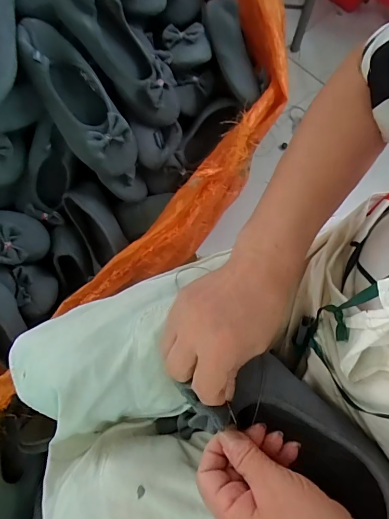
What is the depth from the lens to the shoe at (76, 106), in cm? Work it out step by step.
Edges: (23, 19), (124, 175)
True size parallel to the image plane ≈ 28.9 cm
Apparent size = √((124 − 23)² + (175 − 19)²) = 186 px
Focal length ≈ 360 px
Distance from the camera = focal length × true size / apparent size = 360 × 28.9 / 186 = 55.9 cm
